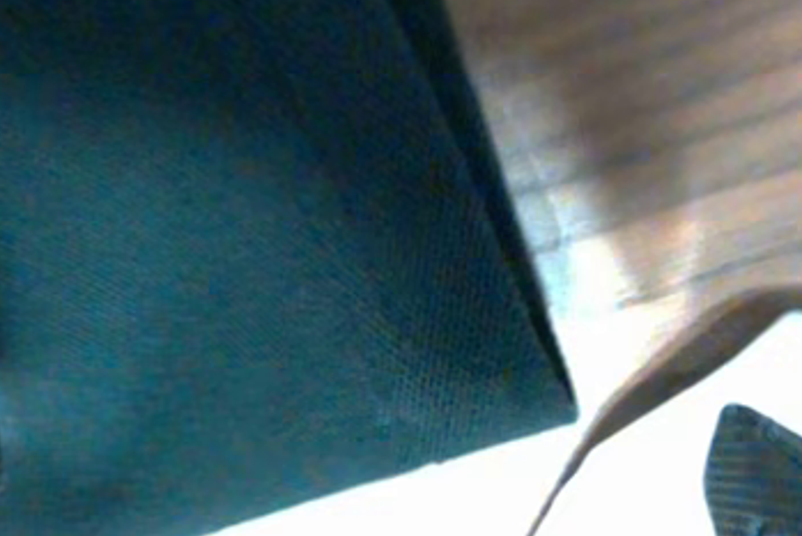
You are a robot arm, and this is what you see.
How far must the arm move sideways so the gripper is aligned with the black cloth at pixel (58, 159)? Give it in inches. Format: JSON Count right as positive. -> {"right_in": -1.4}
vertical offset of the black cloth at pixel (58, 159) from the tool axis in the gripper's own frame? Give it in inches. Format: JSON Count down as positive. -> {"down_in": -1.4}
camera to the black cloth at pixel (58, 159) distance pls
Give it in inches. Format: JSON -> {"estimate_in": 3.7}
